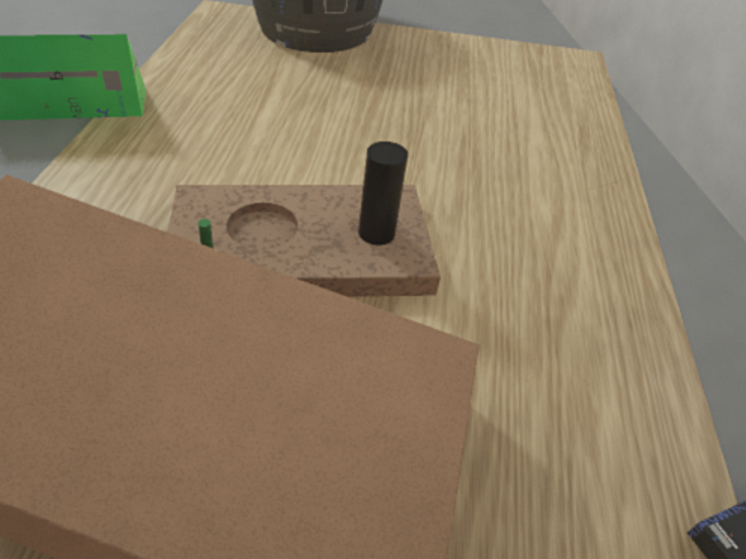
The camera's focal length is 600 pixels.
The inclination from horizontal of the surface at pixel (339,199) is 0 degrees.
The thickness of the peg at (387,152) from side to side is 19 mm.
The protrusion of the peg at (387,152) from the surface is 49 mm.
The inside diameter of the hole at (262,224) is 36 mm.
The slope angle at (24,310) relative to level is 8 degrees.
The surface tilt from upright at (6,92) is 0 degrees.
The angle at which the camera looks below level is 45 degrees.
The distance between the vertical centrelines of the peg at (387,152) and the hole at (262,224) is 58 mm.
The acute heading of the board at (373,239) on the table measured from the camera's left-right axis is 7 degrees.
